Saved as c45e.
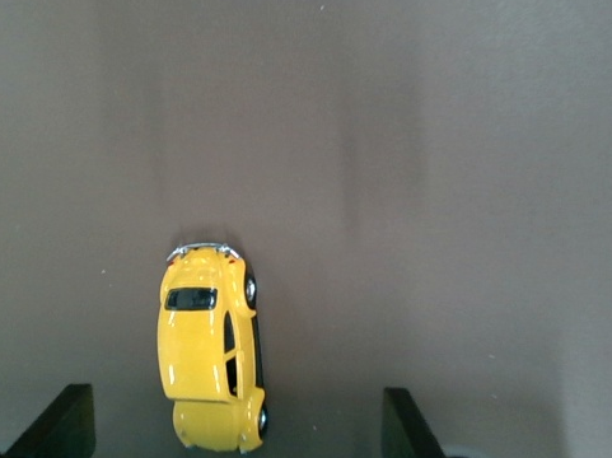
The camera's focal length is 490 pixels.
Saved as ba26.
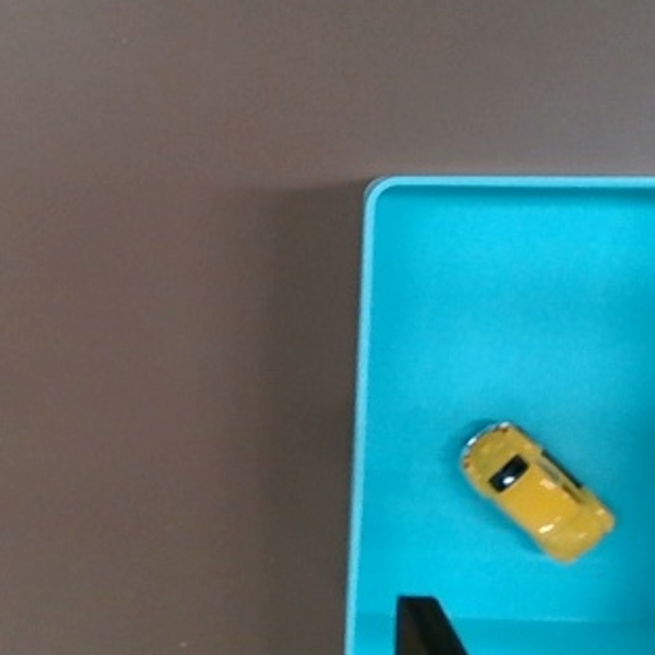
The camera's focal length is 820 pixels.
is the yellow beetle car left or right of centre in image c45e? Left
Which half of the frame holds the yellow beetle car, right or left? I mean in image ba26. Right
